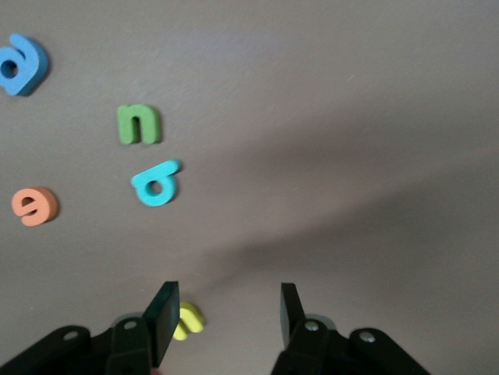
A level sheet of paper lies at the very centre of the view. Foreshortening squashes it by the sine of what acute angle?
around 78°

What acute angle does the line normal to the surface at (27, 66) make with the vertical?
around 2°

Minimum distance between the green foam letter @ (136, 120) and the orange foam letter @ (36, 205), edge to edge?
around 6.3 centimetres

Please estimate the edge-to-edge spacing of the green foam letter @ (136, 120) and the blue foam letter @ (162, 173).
around 1.3 centimetres

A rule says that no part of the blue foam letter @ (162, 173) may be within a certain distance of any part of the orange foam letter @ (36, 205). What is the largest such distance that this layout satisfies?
around 5.7 centimetres

